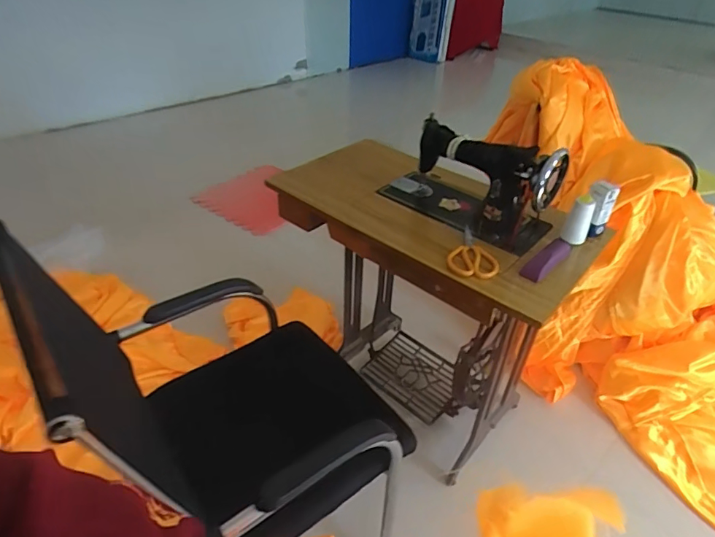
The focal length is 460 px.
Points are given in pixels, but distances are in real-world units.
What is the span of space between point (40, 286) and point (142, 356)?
868 mm

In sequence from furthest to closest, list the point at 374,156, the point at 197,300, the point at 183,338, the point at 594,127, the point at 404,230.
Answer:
the point at 183,338 > the point at 594,127 > the point at 374,156 > the point at 404,230 > the point at 197,300

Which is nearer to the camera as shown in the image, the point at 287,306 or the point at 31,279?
the point at 31,279

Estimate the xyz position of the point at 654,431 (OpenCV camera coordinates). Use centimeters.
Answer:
(91.5, 50.2, 141.0)

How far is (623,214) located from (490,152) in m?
0.650

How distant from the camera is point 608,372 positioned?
152.7 centimetres

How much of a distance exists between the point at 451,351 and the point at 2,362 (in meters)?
1.619

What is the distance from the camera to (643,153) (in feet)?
4.503

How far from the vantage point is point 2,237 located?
2.230ft

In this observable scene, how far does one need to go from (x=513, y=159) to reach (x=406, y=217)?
0.295 m

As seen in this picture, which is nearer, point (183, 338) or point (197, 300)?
point (197, 300)

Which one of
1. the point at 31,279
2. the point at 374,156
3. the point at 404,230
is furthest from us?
the point at 374,156

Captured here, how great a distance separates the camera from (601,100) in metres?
1.601

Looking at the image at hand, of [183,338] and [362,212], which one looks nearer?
[362,212]

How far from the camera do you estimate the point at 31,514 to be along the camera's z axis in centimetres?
25.2

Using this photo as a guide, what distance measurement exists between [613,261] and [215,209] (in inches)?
73.60

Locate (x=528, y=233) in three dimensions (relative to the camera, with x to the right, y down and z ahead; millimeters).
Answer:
(406, -84, 1086)

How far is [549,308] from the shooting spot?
864 mm

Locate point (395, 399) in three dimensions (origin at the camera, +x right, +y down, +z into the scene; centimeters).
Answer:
(12.6, 43.1, 150.6)

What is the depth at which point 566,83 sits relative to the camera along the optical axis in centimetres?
148.3

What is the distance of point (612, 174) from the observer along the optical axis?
1.395 meters

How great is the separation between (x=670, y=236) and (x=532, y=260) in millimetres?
698

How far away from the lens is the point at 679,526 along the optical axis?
1294 mm
